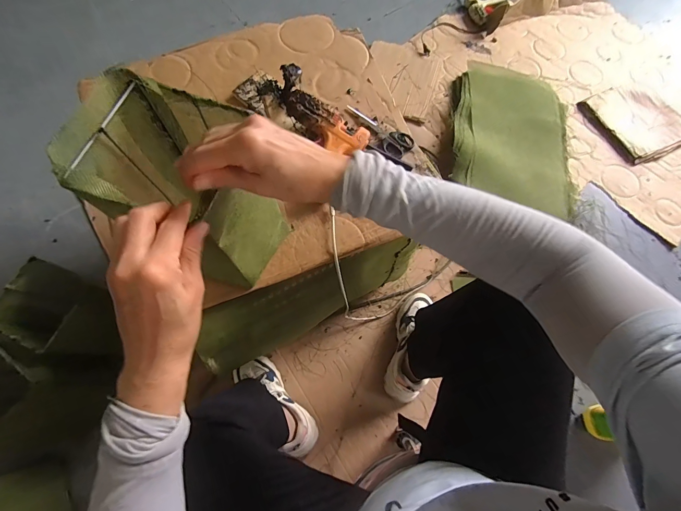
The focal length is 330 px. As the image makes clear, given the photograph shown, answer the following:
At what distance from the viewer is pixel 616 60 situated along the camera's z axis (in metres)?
1.190

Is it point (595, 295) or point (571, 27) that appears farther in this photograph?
point (571, 27)

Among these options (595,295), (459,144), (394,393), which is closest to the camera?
(595,295)

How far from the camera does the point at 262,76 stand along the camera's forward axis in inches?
25.96

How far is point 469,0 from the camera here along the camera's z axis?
4.131ft

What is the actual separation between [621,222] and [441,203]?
103.8 centimetres

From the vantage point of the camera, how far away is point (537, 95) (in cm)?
106.0

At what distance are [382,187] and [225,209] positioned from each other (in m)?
0.164

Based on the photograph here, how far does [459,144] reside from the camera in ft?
3.165

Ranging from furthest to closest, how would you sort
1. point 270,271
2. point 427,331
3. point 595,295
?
point 427,331, point 270,271, point 595,295

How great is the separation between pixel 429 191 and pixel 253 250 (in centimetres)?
28.6

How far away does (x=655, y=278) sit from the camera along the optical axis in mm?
928

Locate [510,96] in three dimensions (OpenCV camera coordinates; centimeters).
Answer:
(54.2, -50.6, 104.0)

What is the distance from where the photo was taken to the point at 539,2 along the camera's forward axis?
4.023ft

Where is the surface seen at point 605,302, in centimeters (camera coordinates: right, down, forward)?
(19.4, 3.4, 23.9)

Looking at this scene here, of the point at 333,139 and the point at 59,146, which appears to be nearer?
the point at 59,146

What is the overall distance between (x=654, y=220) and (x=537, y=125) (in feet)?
1.483

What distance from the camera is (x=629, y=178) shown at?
40.50 inches

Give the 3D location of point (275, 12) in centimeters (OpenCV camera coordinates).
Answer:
(-24.8, -92.7, 124.7)

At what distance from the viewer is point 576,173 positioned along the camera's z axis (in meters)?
1.028

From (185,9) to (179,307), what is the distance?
1483 millimetres

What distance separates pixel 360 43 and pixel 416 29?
685mm

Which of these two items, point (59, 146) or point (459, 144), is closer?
point (59, 146)
